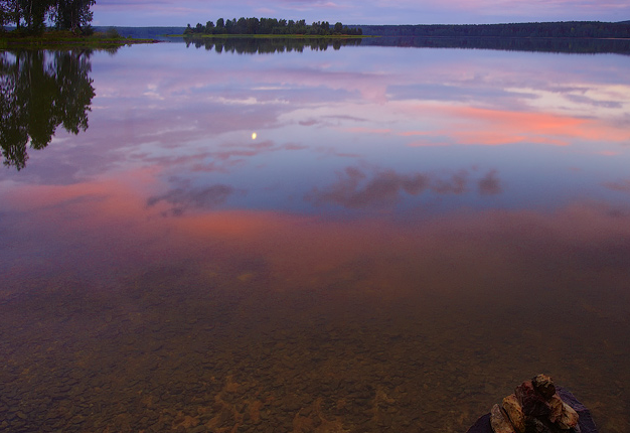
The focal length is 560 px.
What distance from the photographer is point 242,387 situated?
6483 millimetres

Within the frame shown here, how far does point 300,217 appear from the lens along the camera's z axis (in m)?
11.5

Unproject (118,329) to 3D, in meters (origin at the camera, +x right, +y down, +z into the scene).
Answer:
(-2.43, 1.38, 7.72)

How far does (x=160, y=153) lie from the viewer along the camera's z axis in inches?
691

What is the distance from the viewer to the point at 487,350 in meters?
6.84

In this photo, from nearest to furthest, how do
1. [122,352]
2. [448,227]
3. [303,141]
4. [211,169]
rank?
[122,352], [448,227], [211,169], [303,141]

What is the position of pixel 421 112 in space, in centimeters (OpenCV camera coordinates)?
(495, -484, 2520)

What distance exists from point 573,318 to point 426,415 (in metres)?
2.85

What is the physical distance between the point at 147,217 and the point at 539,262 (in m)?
7.55

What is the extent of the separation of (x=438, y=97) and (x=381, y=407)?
27278 mm

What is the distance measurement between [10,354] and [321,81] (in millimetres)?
37316

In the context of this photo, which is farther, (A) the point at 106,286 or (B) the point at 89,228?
(B) the point at 89,228

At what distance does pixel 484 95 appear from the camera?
31.9 meters

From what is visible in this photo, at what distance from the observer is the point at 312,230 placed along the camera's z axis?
10777 millimetres

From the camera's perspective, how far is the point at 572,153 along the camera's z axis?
53.7ft

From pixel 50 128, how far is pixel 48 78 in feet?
73.2

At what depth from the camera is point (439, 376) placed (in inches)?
256

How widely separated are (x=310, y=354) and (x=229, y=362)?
922 millimetres

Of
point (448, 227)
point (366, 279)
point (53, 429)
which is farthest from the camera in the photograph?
point (448, 227)

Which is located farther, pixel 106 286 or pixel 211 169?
pixel 211 169

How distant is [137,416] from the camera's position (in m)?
6.18

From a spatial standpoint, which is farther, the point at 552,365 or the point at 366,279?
the point at 366,279

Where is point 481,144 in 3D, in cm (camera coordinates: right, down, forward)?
(553, -237, 1783)
